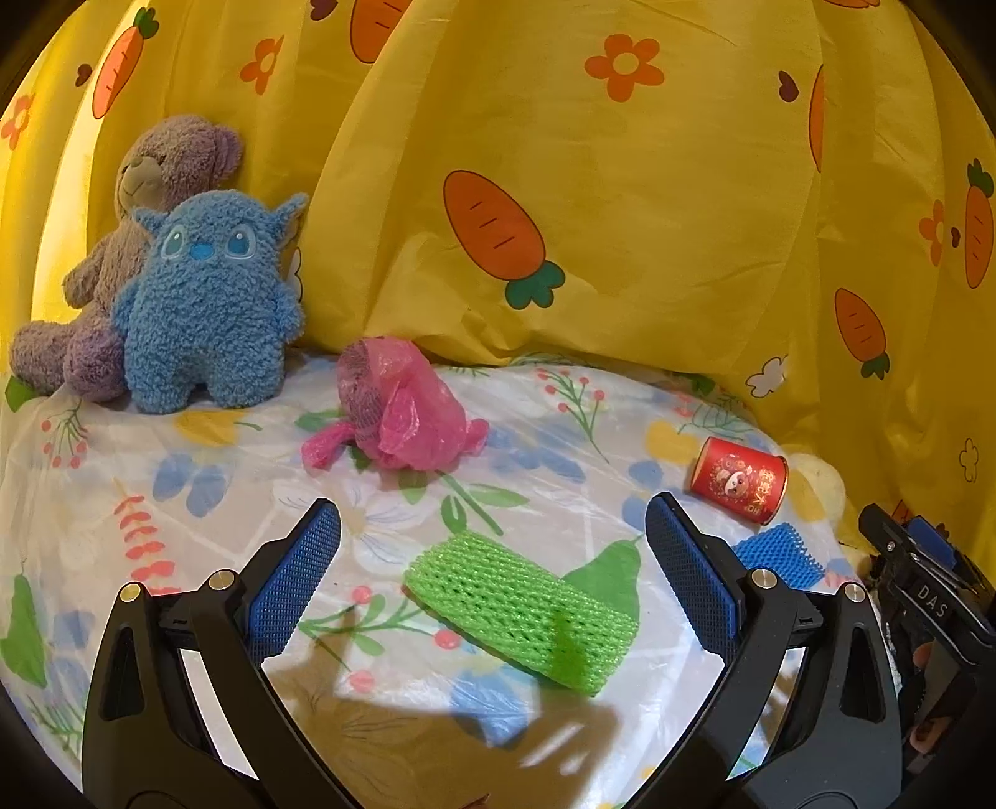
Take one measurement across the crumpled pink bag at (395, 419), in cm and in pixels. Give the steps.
Physical size ≈ 9.1 cm
Endpoints: (394, 470), (398, 339)
Size in the image = √((398 - 394)² + (470 - 339)²) = 131 px
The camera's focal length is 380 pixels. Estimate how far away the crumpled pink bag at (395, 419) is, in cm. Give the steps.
Depth = focal length × physical size / size in the image = 380 × 9.1 / 131 = 26.4 cm
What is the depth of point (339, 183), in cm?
25.2
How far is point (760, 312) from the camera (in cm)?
30.9
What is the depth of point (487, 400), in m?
0.36
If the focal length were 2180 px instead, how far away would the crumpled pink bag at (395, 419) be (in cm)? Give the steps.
Depth = focal length × physical size / size in the image = 2180 × 9.1 / 131 = 151.4 cm
